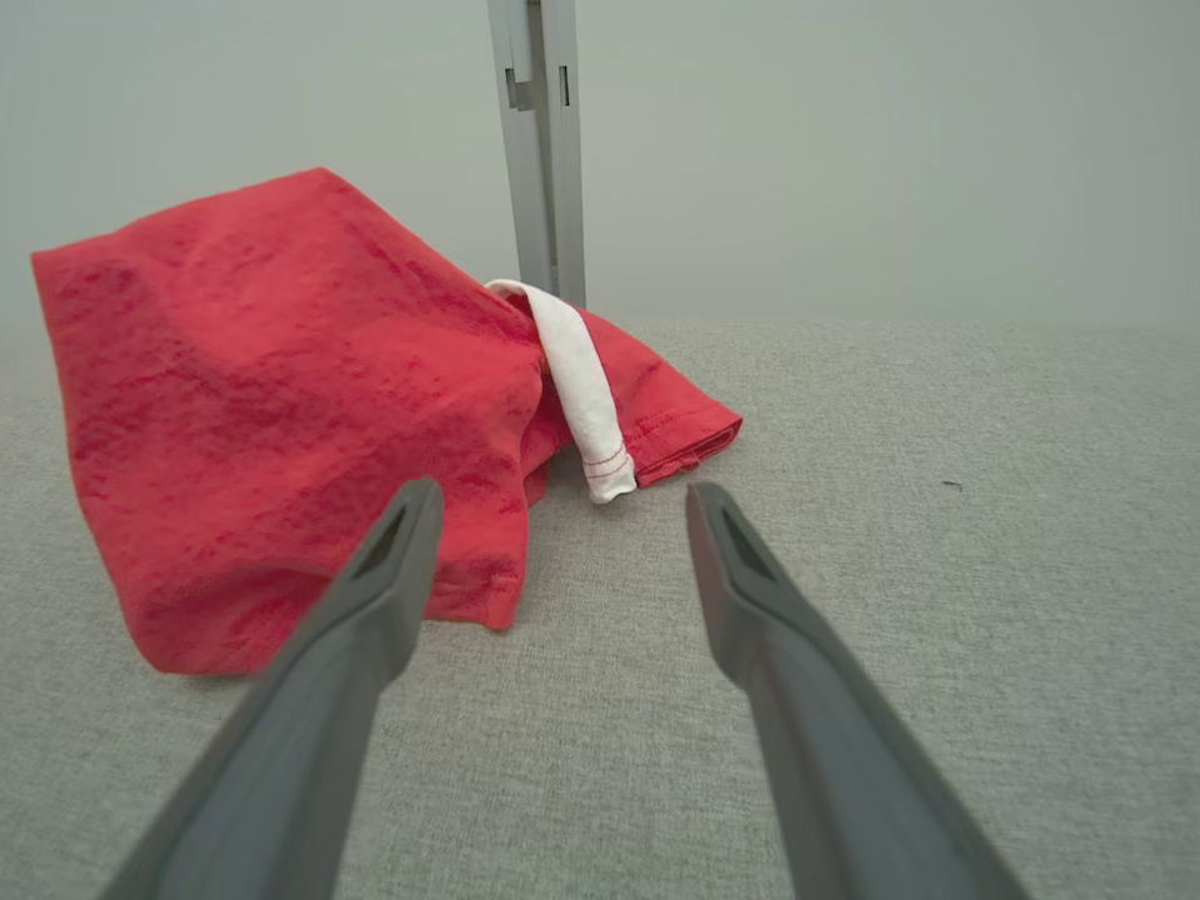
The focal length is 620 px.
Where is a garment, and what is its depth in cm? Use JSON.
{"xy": [278, 400], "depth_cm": 17.7}
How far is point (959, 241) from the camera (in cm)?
61.3
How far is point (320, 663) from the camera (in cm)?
7.1
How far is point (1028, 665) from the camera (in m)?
0.18
